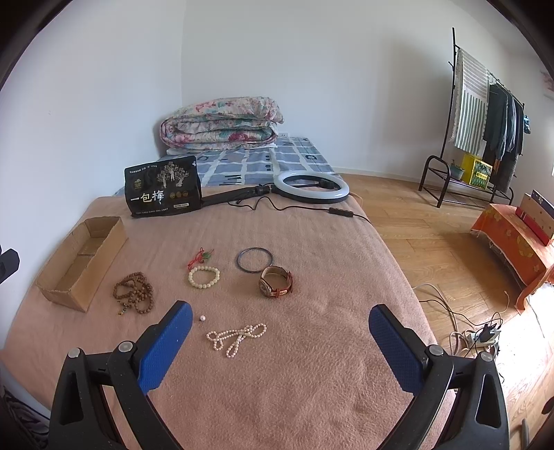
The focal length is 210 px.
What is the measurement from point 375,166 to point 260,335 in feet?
6.312

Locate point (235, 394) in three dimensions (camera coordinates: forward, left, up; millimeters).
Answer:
(215, 55, -195)

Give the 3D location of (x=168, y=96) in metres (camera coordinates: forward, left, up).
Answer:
(1.091, 0.773, 1.007)

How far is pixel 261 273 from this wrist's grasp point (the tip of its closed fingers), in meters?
0.262

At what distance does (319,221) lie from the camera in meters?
0.537

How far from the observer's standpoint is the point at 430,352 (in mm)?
60

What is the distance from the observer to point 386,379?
0.734ft

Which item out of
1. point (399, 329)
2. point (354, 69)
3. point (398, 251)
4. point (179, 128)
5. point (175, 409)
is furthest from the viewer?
point (354, 69)

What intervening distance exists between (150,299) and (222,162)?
0.823 m

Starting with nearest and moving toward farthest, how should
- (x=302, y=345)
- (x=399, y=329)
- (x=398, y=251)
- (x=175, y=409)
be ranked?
(x=399, y=329), (x=175, y=409), (x=302, y=345), (x=398, y=251)

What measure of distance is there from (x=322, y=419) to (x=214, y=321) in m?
0.214

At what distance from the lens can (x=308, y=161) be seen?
1.018 meters

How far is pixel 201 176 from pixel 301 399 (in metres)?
0.838

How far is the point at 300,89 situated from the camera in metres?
1.351

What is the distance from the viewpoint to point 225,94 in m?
1.341

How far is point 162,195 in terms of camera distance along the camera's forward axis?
1.754 ft

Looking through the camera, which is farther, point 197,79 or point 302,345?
point 197,79

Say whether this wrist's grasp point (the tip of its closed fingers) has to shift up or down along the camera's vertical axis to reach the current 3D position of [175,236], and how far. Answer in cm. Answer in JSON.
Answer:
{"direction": "up", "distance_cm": 4.6}

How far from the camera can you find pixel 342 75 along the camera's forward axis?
126.8cm

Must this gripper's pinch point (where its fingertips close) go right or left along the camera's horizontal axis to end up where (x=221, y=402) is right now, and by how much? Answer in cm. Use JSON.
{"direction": "left", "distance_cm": 7.3}

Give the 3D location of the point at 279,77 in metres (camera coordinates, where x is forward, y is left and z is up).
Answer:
(1.289, -0.005, 1.253)

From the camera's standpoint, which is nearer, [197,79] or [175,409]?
[175,409]

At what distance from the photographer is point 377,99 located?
137.3cm

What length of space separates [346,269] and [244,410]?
30.6 centimetres

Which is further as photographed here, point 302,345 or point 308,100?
point 308,100

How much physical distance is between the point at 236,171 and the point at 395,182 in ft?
5.162

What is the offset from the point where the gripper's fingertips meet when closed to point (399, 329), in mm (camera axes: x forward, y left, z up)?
(-52, -52, -3)
